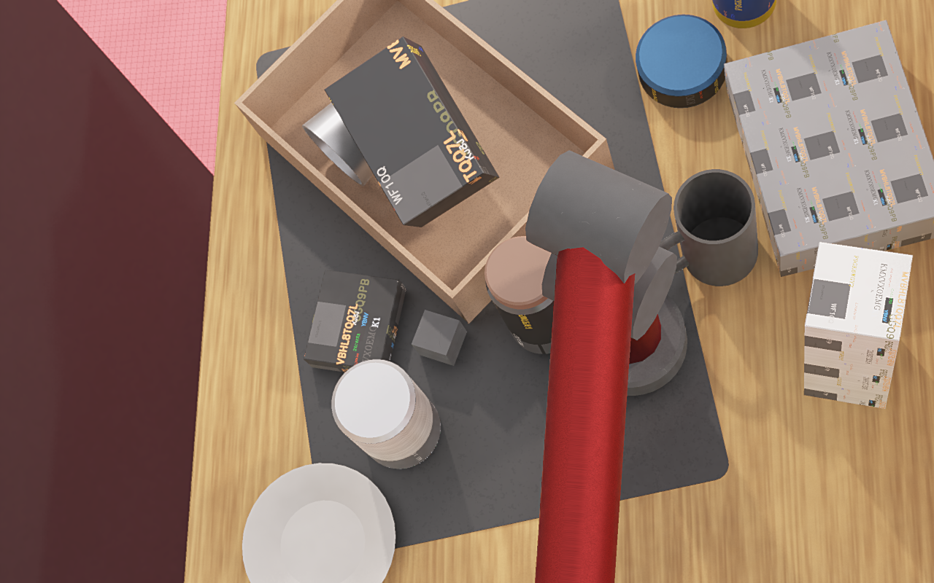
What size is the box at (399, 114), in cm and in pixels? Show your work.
Real size: about 15.2 cm
Endpoints: (367, 60), (454, 206)
Size in the image = sqrt((454 - 367)^2 + (206 - 60)^2) = 170 px
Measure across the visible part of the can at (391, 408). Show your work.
Real size: about 7.1 cm
Endpoints: (357, 444), (416, 384)
Size in the image = sqrt((416 - 357)^2 + (444 - 384)^2) = 84 px
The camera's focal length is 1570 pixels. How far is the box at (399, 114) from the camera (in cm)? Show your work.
Depth = focal length * real size / size in the image = 1570 * 15.2 / 170 = 140.4 cm
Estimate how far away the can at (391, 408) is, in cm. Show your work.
Depth = focal length * real size / size in the image = 1570 * 7.1 / 84 = 132.7 cm
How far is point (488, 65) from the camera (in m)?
1.508
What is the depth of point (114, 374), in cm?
181.2
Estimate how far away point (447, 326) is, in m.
1.429
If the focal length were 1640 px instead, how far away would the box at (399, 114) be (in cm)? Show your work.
Depth = focal length * real size / size in the image = 1640 * 15.2 / 170 = 146.6 cm
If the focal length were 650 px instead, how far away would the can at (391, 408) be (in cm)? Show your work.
Depth = focal length * real size / size in the image = 650 * 7.1 / 84 = 54.9 cm
